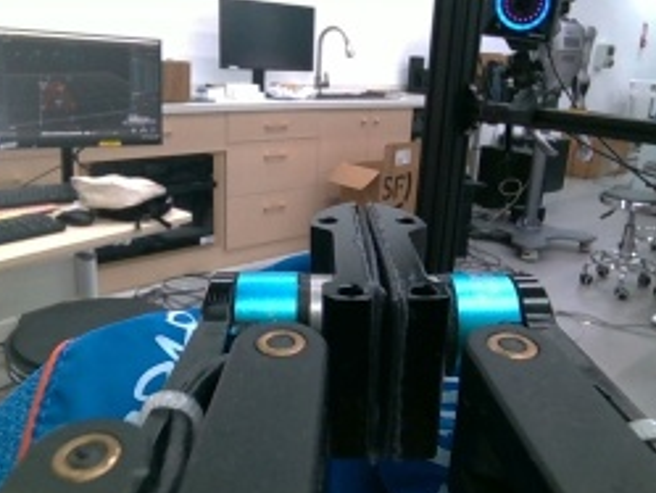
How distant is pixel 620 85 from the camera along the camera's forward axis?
5.11 m

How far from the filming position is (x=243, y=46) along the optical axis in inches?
117.05

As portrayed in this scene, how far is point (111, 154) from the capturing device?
232.3 centimetres

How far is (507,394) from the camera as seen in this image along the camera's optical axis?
64 mm

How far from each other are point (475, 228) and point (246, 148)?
163.0 cm

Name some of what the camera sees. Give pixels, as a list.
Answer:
- blue cloth [109,375]

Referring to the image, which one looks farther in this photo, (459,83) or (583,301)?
(583,301)

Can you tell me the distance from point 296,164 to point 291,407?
2988 millimetres

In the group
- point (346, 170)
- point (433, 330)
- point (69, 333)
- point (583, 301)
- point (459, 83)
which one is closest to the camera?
point (433, 330)

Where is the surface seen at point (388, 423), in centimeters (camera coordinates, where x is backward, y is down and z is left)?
(-9.0, 2.7, -0.9)

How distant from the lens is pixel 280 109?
2.85 meters

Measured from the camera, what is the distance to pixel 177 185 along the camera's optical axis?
2.60m

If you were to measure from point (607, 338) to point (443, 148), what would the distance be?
1.58m

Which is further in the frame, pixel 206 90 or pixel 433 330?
pixel 206 90

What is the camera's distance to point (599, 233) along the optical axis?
3.69 metres

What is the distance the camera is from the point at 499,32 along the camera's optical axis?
1.04m

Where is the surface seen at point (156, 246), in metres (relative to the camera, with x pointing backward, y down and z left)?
(-2.697, -0.001, 0.820)

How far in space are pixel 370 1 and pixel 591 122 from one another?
2.79 m
